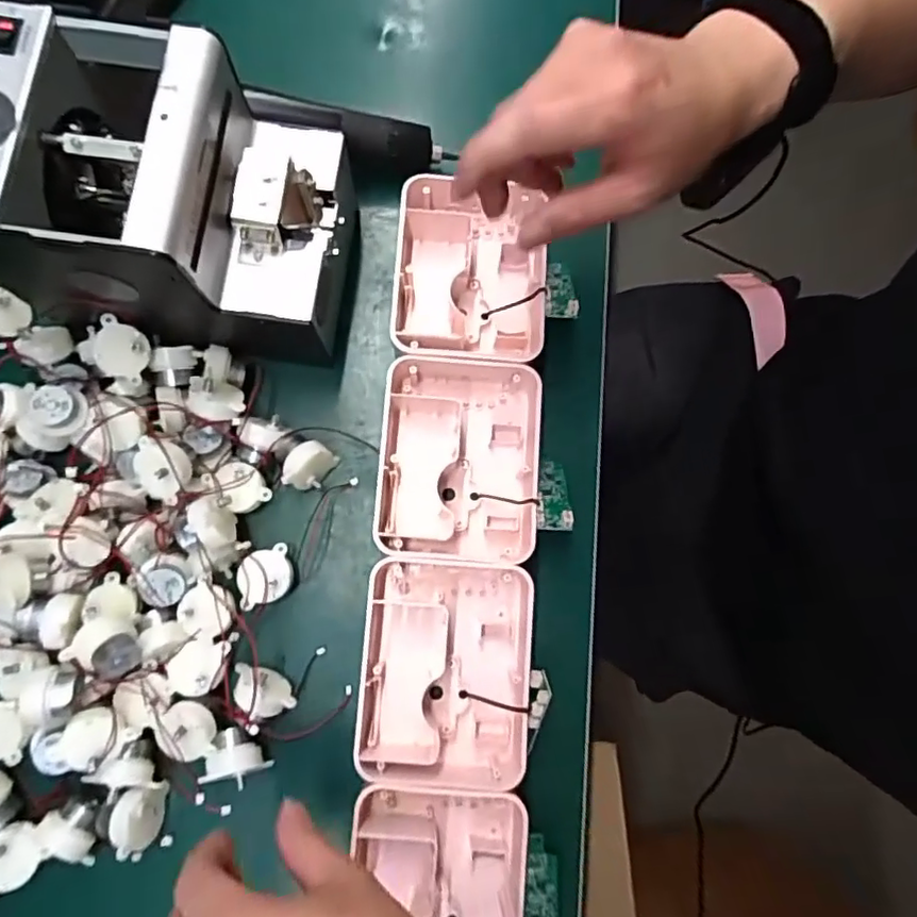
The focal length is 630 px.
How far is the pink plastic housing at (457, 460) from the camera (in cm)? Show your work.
Opposite edges: (459, 359), (459, 560)
True size ≈ 13.1 cm
Size in the image = 560 - 359 = 201 px
Distance from the camera = focal length × true size / size in the image = 630 × 13.1 / 201 = 41.1 cm
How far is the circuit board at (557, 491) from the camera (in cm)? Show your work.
Opposite edges: (552, 460), (552, 532)
True size ≈ 4.6 cm
Size in the image = 532 - 460 = 72 px
Distance from the camera = focal length × true size / size in the image = 630 × 4.6 / 72 = 40.2 cm
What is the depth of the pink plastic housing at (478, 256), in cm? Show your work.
Opposite edges: (450, 176), (450, 356)
True size ≈ 12.3 cm
Size in the image = 356 - 176 = 180 px
Distance from the camera = focal length × true size / size in the image = 630 × 12.3 / 180 = 43.0 cm
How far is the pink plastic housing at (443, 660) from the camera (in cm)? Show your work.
Opposite edges: (443, 560), (443, 787)
True size ≈ 14.2 cm
Size in the image = 787 - 560 = 227 px
Distance from the camera = focal length × true size / size in the image = 630 × 14.2 / 227 = 39.4 cm
